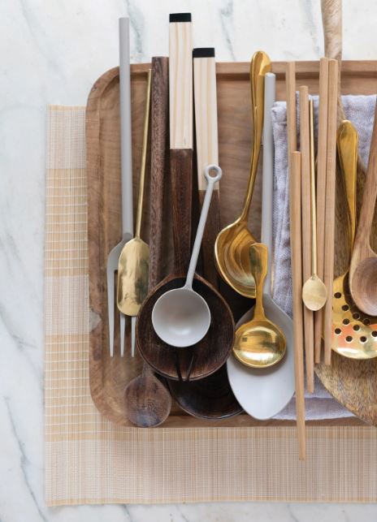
Operator: Guess the length of the dark wood spoon near (147,386). No need to be exact.
Robot: ~0.28 metres
Operator: Along whichever side is longest, how long is the wooden spoon near (207,152)? No need to be exact.
Robot: ~0.28 metres
Operator: Where along the depth axis is the wooden spoon near (207,152), counting from the camera? No need to be exact.
Robot: ~0.70 metres
